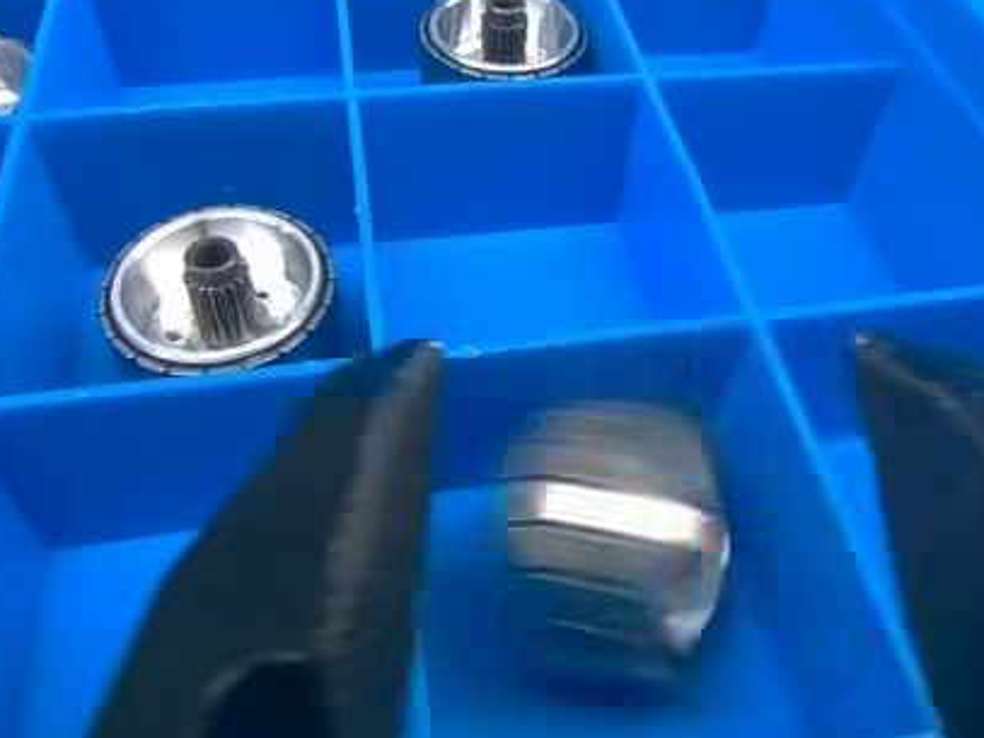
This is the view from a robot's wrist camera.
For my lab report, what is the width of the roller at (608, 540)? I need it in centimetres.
2.8 cm

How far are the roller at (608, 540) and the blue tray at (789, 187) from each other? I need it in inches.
3.8 in

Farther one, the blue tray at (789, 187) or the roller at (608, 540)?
the blue tray

